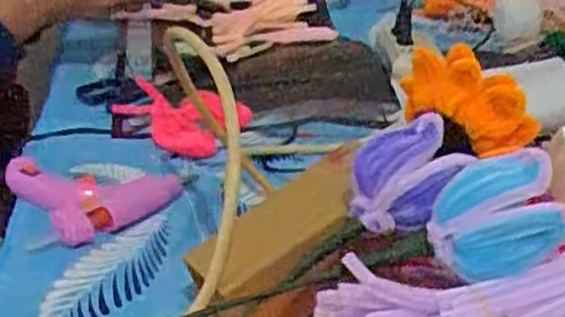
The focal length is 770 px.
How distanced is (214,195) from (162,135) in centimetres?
12.6

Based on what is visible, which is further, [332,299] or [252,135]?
[252,135]

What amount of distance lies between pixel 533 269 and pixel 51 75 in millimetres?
802

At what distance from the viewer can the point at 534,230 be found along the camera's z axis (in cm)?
37.8

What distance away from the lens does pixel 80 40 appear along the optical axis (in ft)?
3.20

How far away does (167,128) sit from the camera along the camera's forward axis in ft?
2.35

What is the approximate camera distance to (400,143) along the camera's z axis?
411 mm

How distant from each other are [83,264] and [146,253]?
0.04 m

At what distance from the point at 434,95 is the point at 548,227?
0.504 ft

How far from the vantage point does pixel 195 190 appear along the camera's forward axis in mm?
626

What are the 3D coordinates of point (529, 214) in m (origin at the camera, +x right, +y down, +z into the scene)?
(0.120, 0.027, 0.376)

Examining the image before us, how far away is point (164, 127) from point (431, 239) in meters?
0.38

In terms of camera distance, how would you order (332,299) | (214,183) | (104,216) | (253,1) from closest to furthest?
(332,299) → (104,216) → (214,183) → (253,1)

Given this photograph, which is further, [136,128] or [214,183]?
[136,128]

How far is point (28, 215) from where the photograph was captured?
63.7 centimetres

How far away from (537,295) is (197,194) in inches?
12.51

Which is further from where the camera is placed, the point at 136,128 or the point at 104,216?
the point at 136,128

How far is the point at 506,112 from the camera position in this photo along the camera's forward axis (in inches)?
19.48

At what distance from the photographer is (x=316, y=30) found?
101.4cm

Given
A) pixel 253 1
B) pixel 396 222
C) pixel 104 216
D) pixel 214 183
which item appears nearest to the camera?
pixel 396 222

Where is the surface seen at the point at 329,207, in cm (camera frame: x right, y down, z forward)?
(2.8, 2.9, 45.8)

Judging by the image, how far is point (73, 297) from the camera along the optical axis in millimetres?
506

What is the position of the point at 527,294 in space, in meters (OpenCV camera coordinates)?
(0.118, 0.066, 0.375)
